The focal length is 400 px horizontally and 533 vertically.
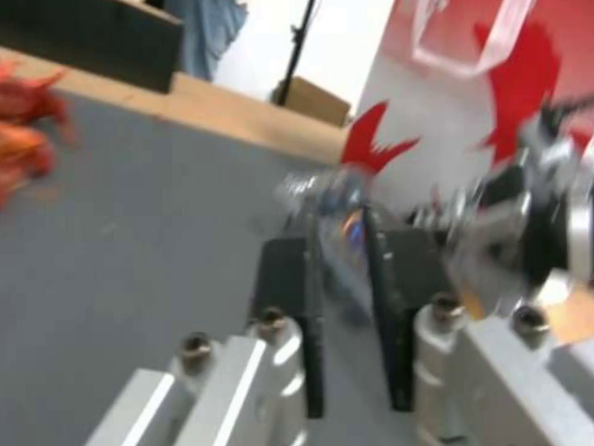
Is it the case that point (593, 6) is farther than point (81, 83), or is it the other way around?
point (81, 83)

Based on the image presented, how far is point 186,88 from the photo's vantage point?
60.2cm

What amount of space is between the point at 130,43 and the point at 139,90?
0.153ft

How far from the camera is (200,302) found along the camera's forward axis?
0.803 ft

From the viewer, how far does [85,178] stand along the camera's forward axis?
0.299 m

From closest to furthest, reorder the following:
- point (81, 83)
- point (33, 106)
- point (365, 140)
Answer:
point (33, 106)
point (81, 83)
point (365, 140)

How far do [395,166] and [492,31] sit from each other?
0.576ft

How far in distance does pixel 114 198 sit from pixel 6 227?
0.246 ft

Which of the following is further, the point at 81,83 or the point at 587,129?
the point at 81,83

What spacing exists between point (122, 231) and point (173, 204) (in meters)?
0.058

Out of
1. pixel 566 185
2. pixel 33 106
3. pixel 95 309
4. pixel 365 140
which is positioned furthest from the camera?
pixel 365 140

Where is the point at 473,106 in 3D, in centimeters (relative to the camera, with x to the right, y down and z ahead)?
(19.4, -9.5, 42.2)

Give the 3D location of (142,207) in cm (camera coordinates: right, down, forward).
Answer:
(-11.7, -0.9, 29.9)

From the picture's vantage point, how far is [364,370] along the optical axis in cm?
25.8

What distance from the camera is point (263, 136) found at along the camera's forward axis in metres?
0.560

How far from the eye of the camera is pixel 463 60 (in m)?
0.425

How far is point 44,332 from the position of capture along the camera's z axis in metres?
0.187

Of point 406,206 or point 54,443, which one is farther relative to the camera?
point 406,206

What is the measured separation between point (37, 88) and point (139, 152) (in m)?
0.088

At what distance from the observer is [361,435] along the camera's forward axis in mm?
216

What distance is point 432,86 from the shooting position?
1.504 feet

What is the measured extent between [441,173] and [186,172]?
0.937 feet

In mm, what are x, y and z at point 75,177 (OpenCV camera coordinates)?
(-165, -25, 293)
